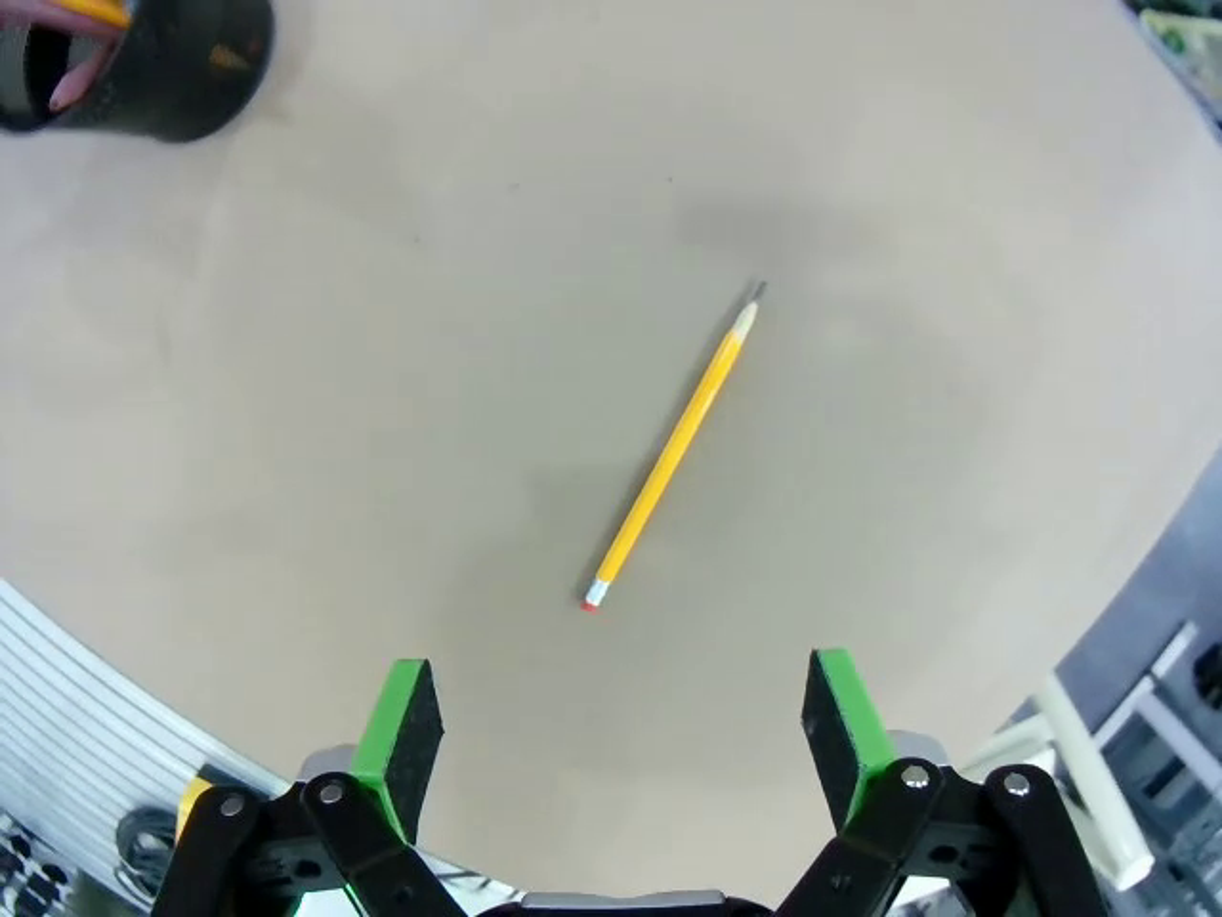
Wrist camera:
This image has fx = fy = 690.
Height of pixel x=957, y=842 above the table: 0.214 m
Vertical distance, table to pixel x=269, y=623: 0.000 m
